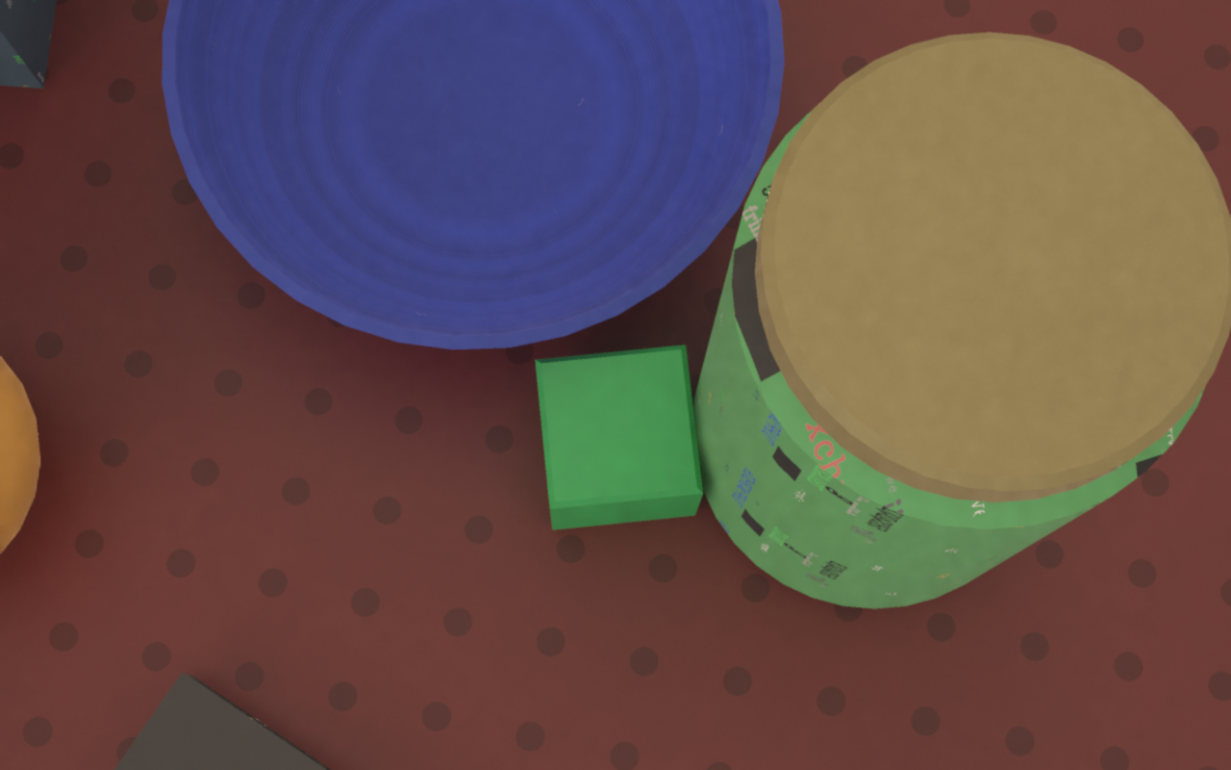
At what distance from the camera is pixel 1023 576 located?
1.466 ft

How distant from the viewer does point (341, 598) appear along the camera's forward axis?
0.443 metres

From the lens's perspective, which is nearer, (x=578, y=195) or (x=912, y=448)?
(x=912, y=448)

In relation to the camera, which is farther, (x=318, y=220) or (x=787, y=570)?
(x=318, y=220)

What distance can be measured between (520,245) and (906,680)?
14.0cm

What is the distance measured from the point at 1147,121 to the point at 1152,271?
0.026m

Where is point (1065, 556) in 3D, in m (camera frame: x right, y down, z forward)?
(0.108, 0.041, 0.448)

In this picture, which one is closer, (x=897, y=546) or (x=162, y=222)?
(x=897, y=546)

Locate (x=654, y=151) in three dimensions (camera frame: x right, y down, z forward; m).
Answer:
(0.010, -0.057, 0.460)

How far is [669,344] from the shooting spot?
458mm

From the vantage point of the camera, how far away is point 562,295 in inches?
17.39

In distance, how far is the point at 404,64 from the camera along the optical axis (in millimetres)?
469

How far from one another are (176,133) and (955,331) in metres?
0.203

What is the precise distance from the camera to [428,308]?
0.439 meters

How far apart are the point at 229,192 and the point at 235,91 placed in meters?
0.030

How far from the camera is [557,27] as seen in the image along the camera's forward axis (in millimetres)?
472

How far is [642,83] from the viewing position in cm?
46.7

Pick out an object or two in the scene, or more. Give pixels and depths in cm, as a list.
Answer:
- cube [618,437]: 41.8 cm
